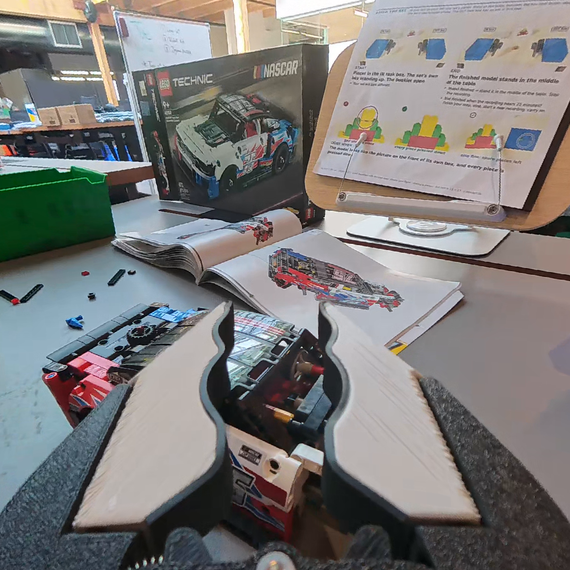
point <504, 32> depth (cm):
49.2
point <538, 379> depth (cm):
27.7
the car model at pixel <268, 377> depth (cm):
18.9
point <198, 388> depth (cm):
8.8
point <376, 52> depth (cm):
56.3
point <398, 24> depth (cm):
55.7
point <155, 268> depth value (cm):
52.7
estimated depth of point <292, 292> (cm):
41.4
